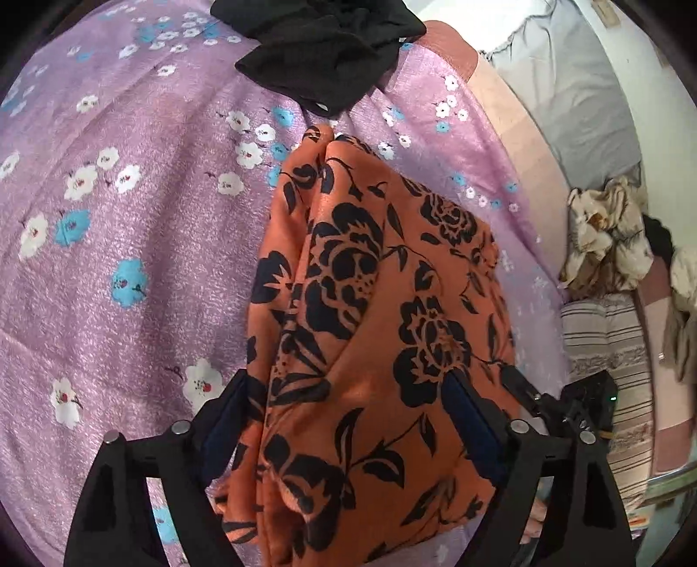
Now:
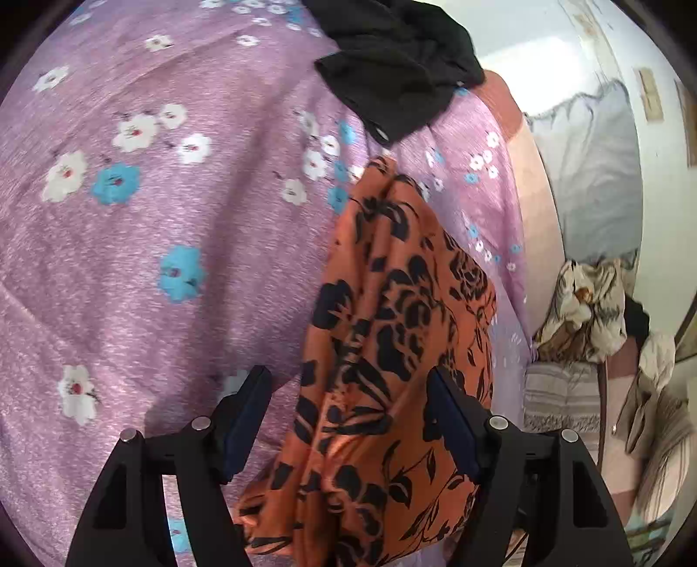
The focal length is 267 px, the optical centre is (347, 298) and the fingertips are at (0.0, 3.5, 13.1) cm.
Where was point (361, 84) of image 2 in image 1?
[289, 69]
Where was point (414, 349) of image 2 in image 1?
[351, 302]
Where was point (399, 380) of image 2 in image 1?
[335, 339]
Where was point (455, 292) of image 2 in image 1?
[432, 238]
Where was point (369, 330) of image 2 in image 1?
[301, 293]
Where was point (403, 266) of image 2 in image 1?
[327, 217]
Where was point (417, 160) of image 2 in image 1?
[374, 122]
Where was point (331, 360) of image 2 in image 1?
[275, 333]
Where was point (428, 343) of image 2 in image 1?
[376, 293]
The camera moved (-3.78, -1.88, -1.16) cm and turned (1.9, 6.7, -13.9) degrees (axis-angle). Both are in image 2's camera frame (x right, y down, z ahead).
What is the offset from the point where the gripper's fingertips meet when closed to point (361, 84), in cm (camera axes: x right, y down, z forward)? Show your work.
In image 1: (289, 69)
Lens distortion: too large to triangulate
Depth ~ 19.9 cm
Right of the camera ~ 1.4 cm
Down from the camera ~ -20.8 cm
From the fingertips = (right, down, depth) - fingertips = (1.4, -20.8, 19.9) - (0.0, 3.5, 13.1) = (1.4, -24.3, 6.8) cm
Is that point where the fingertips would close? no
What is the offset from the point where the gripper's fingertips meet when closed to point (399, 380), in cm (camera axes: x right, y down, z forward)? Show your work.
In image 1: (335, 339)
Lens distortion: small
Without the rotation = (335, 339) rotated by (-1.9, -6.7, 13.9) degrees = (293, 341)
Shift in x = 293 - 399 = -106 px
Pixels from centre = 293 - 347 = -54 px
Depth = (focal length * move right - pixels from centre * move ahead) / shift = (267 * (-3.78) - (-54) * (-1.16)) / (-106) = (-1009.26 - 62.64) / (-106) = -1071.9 / (-106) = 10.1 cm
Right of the camera ~ 2.1 cm
Down from the camera ~ 3.2 cm
From the fingertips = (right, down, depth) - fingertips = (2.1, 3.2, 10.1) - (0.0, 3.5, 13.1) = (2.1, -0.3, -3.0) cm
Is that point where the fingertips would close? maybe
